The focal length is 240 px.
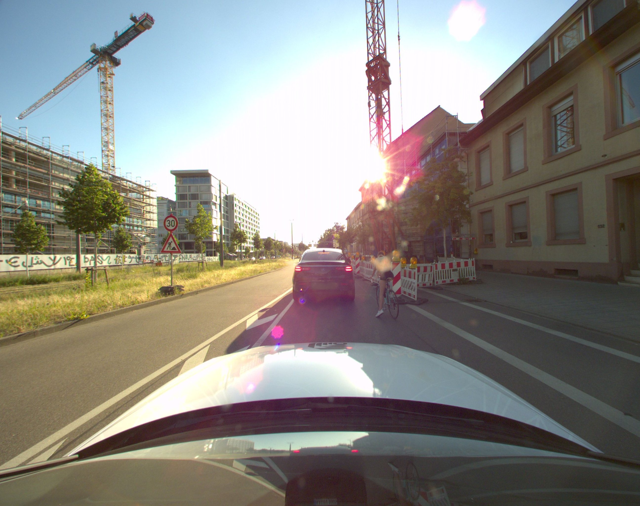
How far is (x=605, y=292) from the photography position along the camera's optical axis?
23.6ft

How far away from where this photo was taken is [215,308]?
6811mm

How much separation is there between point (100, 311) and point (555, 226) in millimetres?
16407

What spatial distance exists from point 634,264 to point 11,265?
55166 mm

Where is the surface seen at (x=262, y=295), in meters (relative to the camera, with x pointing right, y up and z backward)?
(-2.30, -1.61, -8.84)

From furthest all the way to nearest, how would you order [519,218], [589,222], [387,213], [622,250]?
[387,213], [519,218], [589,222], [622,250]

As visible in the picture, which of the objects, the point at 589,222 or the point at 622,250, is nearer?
the point at 622,250

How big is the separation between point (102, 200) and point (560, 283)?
19.2 metres

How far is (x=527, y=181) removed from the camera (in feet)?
37.6

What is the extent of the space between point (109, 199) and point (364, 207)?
1703 inches

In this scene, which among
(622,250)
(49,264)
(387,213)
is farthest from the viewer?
(49,264)

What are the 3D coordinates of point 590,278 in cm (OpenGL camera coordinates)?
(988, -99, -889)

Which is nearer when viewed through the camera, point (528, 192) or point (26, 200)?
point (528, 192)

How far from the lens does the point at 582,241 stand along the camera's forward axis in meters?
9.16

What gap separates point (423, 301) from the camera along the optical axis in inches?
287

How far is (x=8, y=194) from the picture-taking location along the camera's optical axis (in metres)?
36.3

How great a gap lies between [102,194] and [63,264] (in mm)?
39158

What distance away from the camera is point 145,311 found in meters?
6.46

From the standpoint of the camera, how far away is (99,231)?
35.7 ft

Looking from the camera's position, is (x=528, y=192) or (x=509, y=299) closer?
(x=509, y=299)

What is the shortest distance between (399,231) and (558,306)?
32.7 ft

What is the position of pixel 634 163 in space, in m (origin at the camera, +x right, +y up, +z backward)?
(9.85, 2.77, -7.61)

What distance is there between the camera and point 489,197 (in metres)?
14.0
